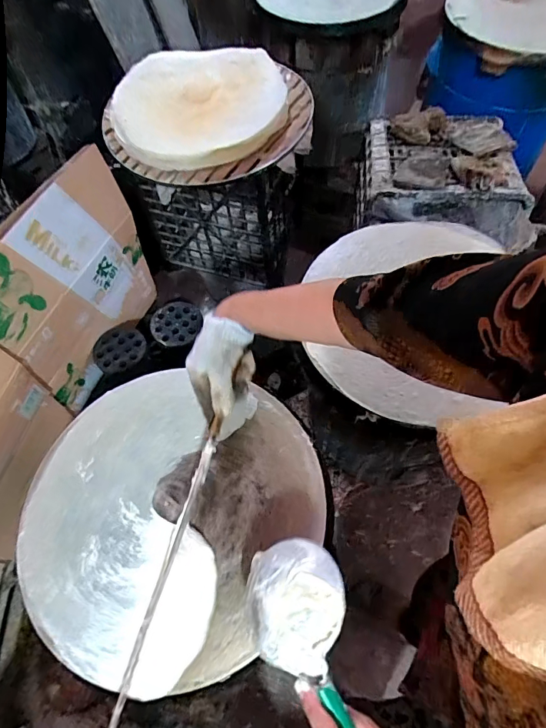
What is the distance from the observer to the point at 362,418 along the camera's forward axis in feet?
1.97

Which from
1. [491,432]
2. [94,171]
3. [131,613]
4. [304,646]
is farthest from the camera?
[94,171]

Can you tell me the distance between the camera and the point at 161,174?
0.86m

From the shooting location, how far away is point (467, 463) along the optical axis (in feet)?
0.86

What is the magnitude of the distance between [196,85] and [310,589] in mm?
962

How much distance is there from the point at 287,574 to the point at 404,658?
92.7 centimetres

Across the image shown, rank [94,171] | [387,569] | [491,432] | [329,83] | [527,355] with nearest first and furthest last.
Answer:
1. [491,432]
2. [527,355]
3. [94,171]
4. [329,83]
5. [387,569]

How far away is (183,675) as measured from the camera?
444 mm

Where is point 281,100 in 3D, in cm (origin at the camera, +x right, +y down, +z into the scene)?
(1.7, -54.7, 89.2)

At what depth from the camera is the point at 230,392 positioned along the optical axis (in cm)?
52.3

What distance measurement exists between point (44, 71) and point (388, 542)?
1.93m

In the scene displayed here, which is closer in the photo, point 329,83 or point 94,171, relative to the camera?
point 94,171

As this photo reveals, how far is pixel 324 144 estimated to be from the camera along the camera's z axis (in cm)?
112.6

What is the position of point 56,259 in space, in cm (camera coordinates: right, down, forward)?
(-33.2, -16.0, 65.8)

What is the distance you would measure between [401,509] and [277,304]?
97.9 cm

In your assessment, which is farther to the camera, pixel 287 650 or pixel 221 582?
pixel 221 582

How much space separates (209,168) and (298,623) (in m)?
0.78

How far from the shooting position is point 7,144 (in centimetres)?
138.2

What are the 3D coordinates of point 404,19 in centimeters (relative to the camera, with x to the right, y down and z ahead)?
(35.3, -92.0, 114.8)

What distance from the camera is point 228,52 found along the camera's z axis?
2.938 feet

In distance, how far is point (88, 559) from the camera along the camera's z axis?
1.675 feet

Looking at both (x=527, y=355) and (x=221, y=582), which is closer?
(x=527, y=355)

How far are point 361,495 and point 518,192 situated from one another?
0.86 metres
